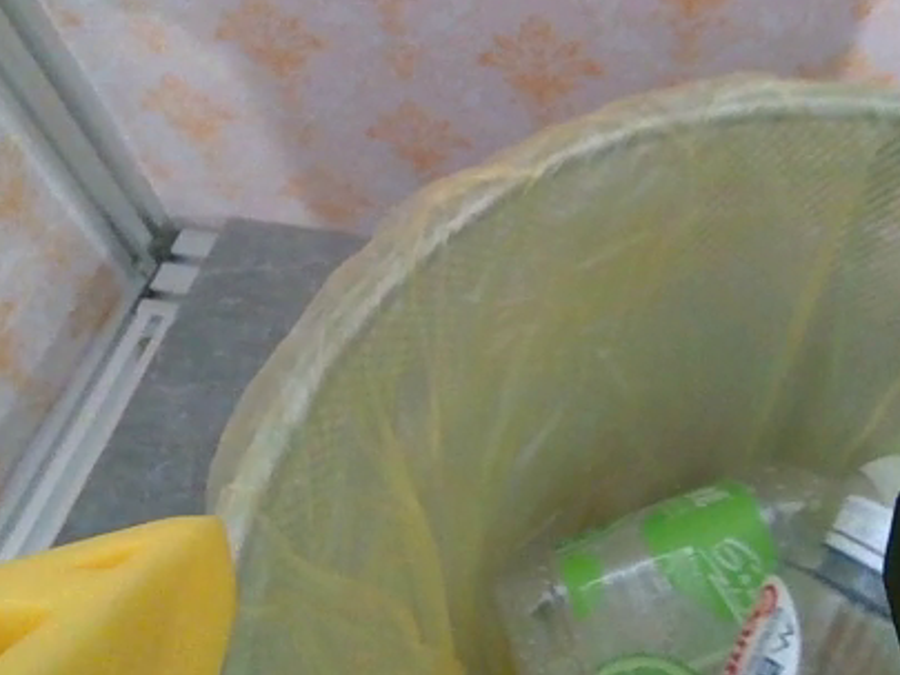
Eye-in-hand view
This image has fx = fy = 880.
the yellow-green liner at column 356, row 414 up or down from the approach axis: down
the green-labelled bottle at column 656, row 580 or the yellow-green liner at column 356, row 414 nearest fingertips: yellow-green liner
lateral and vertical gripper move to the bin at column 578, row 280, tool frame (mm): right: 6 / down: 52
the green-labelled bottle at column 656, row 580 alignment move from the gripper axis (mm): right: 34 / down: 165
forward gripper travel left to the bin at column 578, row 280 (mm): 145
